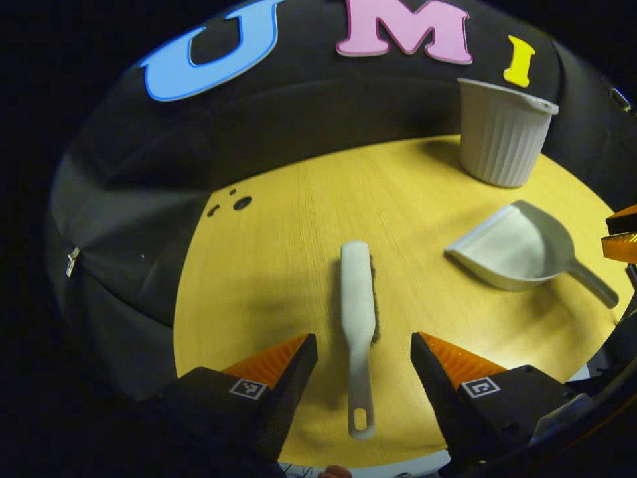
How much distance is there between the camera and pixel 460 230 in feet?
0.882

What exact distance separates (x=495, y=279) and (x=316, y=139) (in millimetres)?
493

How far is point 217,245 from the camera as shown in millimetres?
399

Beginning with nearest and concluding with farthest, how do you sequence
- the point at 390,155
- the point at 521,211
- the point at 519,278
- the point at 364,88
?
the point at 519,278 < the point at 521,211 < the point at 364,88 < the point at 390,155

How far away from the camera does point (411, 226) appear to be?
0.994ft

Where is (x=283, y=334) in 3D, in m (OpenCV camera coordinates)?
(-0.050, 0.136, 0.244)

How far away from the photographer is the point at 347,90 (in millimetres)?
364

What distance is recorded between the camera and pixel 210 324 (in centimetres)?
27.9

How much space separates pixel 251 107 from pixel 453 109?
0.513 metres

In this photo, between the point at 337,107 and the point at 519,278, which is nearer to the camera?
the point at 519,278

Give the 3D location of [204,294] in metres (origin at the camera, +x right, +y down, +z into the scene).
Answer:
(-0.206, 0.106, 0.324)

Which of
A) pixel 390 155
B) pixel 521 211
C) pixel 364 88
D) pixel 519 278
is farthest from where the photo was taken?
pixel 390 155

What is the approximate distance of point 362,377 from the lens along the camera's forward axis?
13.5cm

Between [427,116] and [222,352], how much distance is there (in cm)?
71.9

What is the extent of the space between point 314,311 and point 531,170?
50.9cm

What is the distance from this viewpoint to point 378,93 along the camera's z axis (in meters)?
0.372

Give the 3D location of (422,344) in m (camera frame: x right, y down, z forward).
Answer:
(0.064, 0.078, 0.110)

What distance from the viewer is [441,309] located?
205mm

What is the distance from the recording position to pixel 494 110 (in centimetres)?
19.6

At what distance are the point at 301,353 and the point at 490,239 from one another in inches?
11.98

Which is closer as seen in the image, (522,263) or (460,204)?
(522,263)

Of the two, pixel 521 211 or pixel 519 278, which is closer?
pixel 519 278

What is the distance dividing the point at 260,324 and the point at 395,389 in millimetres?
193
